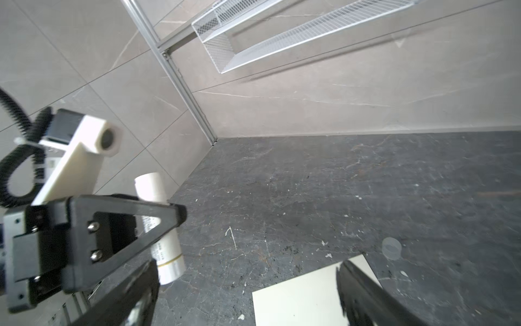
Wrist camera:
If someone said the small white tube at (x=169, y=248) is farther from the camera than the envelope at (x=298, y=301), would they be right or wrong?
wrong
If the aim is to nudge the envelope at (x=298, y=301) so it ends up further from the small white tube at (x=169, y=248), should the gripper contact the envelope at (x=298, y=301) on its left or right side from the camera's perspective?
left
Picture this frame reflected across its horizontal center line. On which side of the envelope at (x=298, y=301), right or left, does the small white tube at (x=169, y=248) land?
left
